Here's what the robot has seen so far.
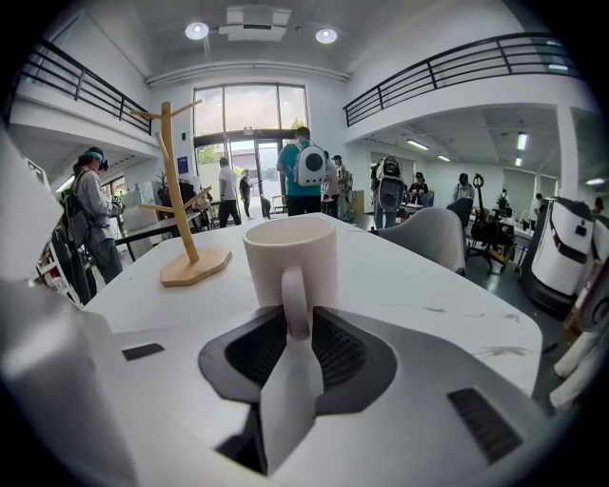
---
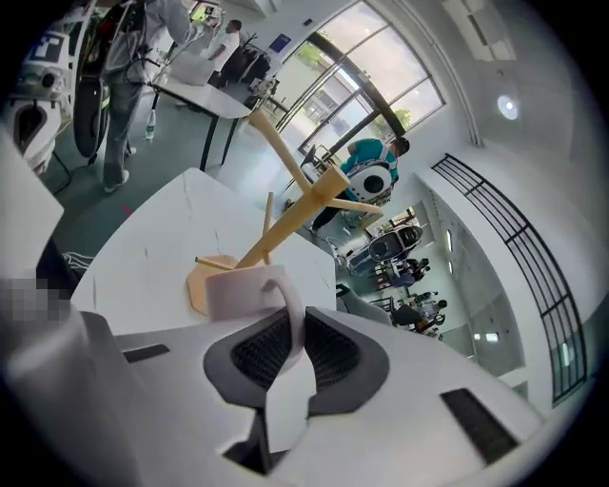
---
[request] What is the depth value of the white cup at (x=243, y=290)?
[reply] In camera coordinates, the white cup at (x=243, y=290) has a depth of 11 centimetres.
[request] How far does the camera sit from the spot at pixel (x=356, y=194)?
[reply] The distance between the camera and the spot at pixel (x=356, y=194) comes out to 138 centimetres.
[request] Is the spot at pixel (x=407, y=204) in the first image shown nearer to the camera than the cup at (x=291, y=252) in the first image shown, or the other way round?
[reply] Out of the cup at (x=291, y=252) in the first image shown and the spot at pixel (x=407, y=204) in the first image shown, closest to the camera is the cup at (x=291, y=252) in the first image shown.
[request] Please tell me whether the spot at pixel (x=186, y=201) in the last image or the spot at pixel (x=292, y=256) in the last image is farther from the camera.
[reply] Of the spot at pixel (x=186, y=201) in the last image and the spot at pixel (x=292, y=256) in the last image, the more distant from the viewpoint is the spot at pixel (x=292, y=256) in the last image.
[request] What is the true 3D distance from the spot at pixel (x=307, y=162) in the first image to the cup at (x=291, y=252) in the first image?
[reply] From the spot at pixel (x=307, y=162) in the first image to the cup at (x=291, y=252) in the first image it is 149 centimetres.
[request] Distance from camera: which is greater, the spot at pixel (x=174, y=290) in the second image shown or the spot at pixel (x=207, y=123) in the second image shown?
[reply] Given the spot at pixel (x=174, y=290) in the second image shown and the spot at pixel (x=207, y=123) in the second image shown, the farther one from the lens is the spot at pixel (x=207, y=123) in the second image shown.
